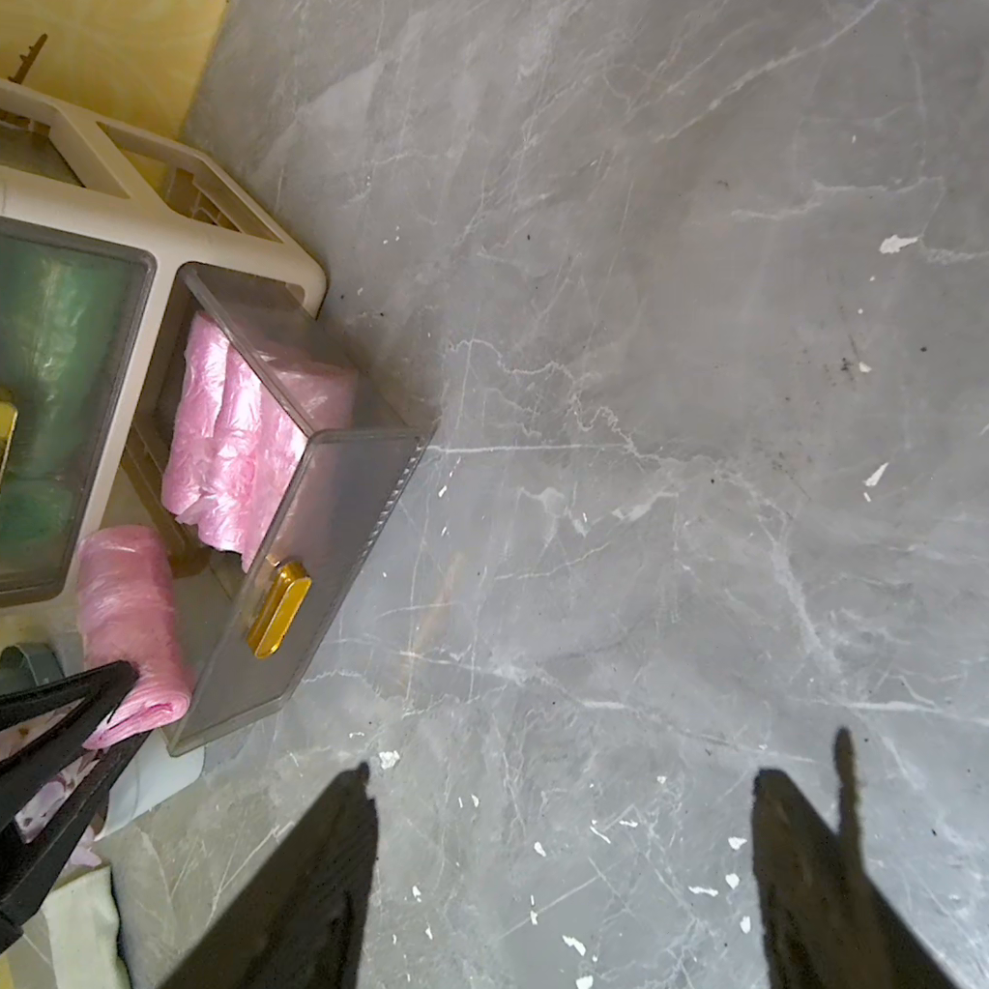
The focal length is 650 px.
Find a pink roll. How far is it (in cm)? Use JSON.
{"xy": [130, 622], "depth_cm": 28.8}
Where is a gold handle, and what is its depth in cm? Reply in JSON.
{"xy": [291, 586], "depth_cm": 29.2}
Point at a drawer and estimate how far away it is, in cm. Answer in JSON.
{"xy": [330, 449], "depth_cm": 26.2}
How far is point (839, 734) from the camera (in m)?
0.211
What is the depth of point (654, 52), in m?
0.252
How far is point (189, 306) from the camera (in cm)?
31.8
